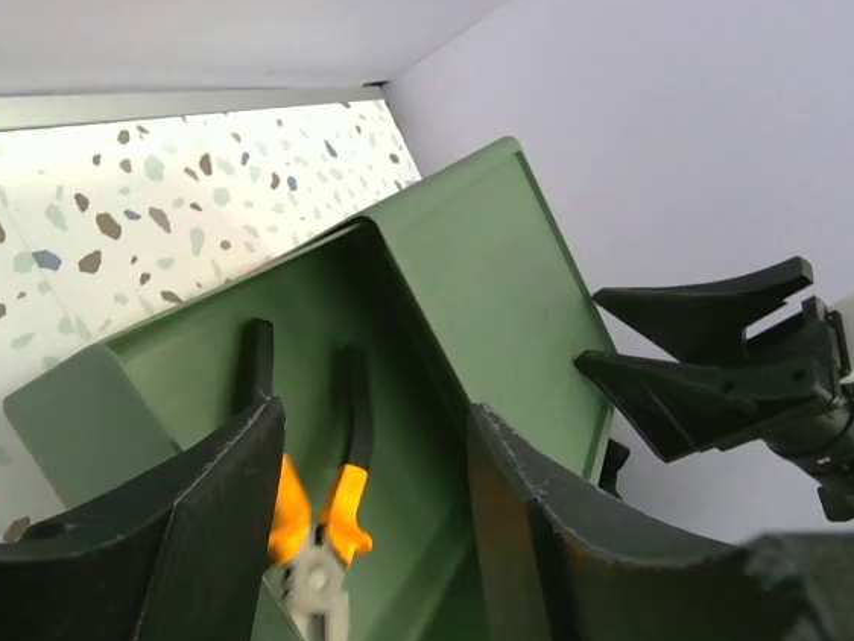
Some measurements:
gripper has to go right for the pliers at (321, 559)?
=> No.
